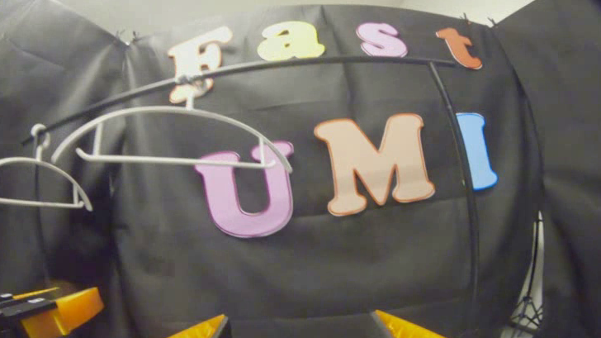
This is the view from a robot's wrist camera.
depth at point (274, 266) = 0.706 m
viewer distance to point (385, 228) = 0.733 m
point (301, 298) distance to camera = 0.678 m
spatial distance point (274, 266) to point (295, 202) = 0.218 m
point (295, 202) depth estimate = 0.743 m
